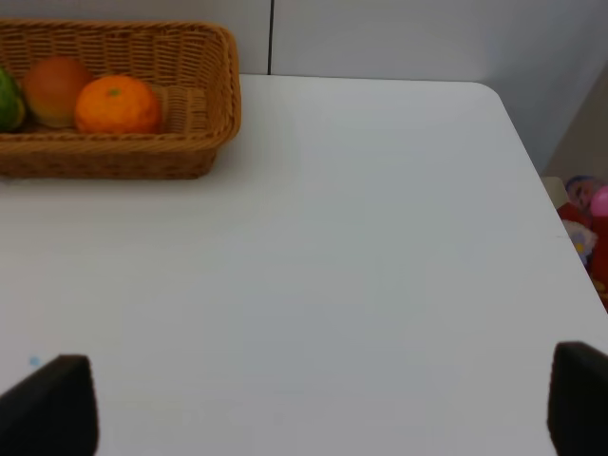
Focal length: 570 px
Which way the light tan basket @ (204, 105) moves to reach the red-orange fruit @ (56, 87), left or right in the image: left.
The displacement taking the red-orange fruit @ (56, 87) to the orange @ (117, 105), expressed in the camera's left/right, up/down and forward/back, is 2.4 in to the right, 0.8 in down and 0.9 in back.
